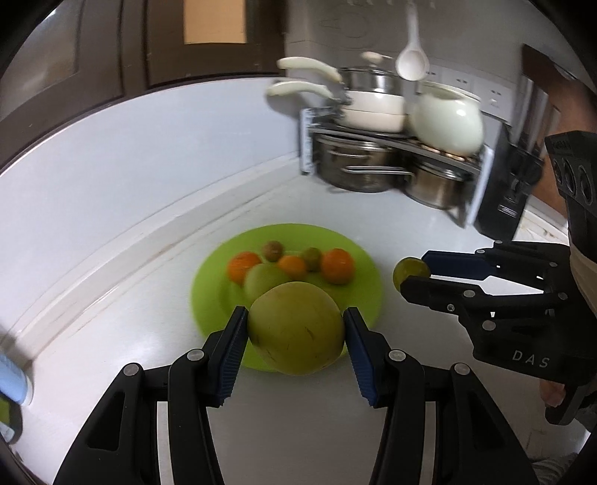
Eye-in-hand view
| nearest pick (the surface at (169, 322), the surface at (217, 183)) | The surface at (169, 322) |
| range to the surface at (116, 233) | 0.26 m |
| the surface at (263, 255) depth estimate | 0.29 m |
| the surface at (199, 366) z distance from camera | 0.07 m |
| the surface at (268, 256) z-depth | 0.29 m |
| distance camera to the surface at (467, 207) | 0.35 m |
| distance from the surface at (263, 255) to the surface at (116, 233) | 0.23 m |
